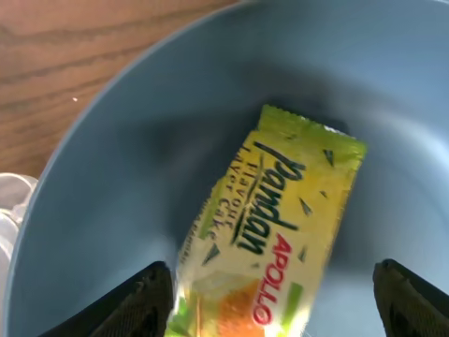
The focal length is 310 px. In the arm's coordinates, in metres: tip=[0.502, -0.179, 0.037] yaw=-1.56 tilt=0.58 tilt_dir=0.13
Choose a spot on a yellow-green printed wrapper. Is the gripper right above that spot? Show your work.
Yellow-green printed wrapper: pixel (268, 225)
Going straight down, the gripper lands at: (271, 264)
Offset right in the picture ≈ -0.001 m
Offset up in the picture ≈ 0.014 m
Picture right, in the arm's axes = (cos(yaw), sin(yaw)) = (cos(-1.56), sin(-1.56)) = (0.011, -1.000)
Picture up, in the arm's axes = (-sin(yaw), cos(yaw)) = (1.000, 0.011)
Move = offset right * picture right + offset up * picture up = -0.001 * (0.011, -1.000) + 0.014 * (1.000, 0.011) = (0.014, 0.001) m
New position = tip + move = (0.502, -0.179) + (0.014, 0.001) = (0.516, -0.178) m
Distance to move = sqrt(0.014^2 + 0.001^2) = 0.014 m
Lined up (within 0.02 m)? 0.014 < 0.02, so yes
